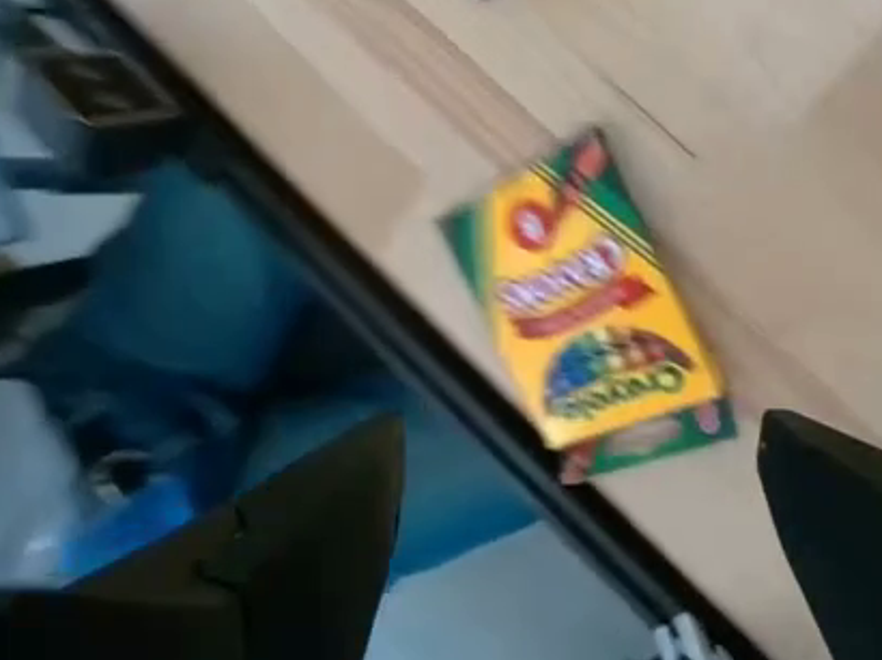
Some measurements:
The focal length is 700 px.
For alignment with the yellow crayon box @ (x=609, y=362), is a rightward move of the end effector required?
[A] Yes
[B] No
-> A
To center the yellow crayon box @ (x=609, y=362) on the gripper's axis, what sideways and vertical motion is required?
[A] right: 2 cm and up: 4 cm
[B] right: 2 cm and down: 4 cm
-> B
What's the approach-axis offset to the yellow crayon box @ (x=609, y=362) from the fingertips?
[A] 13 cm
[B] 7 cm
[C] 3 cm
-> A
